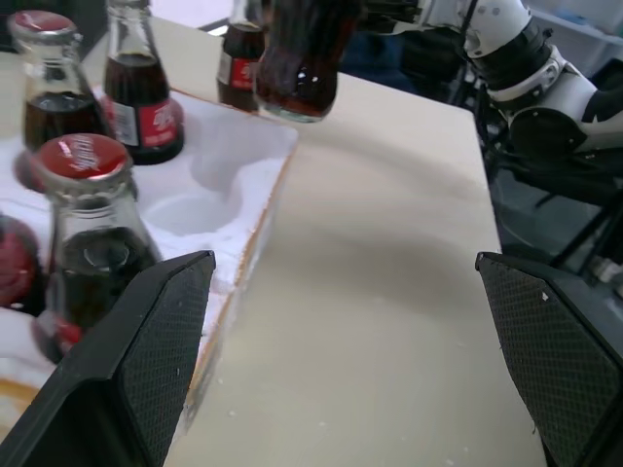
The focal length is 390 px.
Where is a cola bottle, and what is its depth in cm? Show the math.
Pixel: (139, 107)
Opposite edges: (104, 90), (164, 73)
Apparent size = sqrt((164 - 104)^2 + (90 - 73)^2) = 62 px
Real size ≈ 4.4 cm
Distance from the camera = focal length * real size / apparent size = 390 * 4.4 / 62 = 27.7 cm
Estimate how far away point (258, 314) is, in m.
0.306
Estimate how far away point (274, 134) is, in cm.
31.9
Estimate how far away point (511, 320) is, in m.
0.086
